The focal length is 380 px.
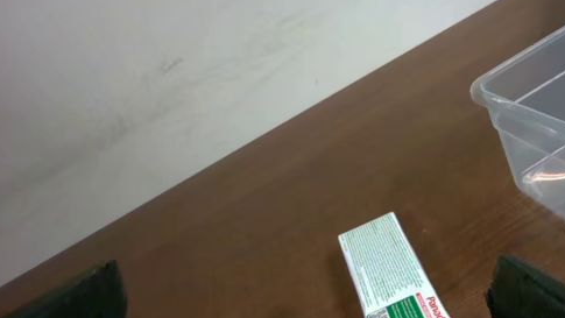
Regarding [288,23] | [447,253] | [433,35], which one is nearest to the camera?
[447,253]

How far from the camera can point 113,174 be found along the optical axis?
2.073 feet

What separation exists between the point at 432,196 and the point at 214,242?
0.257 meters

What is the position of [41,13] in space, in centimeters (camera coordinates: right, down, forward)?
(-32.0, -19.4, 51.8)

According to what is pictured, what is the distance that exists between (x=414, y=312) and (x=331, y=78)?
454 millimetres

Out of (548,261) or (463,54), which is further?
(463,54)

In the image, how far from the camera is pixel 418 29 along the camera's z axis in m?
0.611

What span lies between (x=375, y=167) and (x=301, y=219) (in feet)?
0.332

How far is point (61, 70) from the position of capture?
552 mm

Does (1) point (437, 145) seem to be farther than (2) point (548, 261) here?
Yes

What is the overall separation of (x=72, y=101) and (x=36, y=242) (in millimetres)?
259

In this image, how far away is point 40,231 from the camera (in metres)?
0.654

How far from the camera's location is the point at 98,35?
0.540m

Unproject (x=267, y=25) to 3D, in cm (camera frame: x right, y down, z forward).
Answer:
(-2.2, -20.4, 57.1)

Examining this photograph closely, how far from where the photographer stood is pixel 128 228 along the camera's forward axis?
2.010 ft

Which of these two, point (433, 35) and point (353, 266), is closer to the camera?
point (353, 266)

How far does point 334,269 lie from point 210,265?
16.1 cm

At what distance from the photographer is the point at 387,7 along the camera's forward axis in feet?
1.930

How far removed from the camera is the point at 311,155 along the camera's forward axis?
1.672 feet

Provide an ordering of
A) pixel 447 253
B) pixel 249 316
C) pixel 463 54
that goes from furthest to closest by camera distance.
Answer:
pixel 463 54
pixel 249 316
pixel 447 253

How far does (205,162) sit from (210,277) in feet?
0.889

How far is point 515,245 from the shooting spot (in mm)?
261

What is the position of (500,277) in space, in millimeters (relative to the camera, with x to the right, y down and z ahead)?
(53, 29, 88)
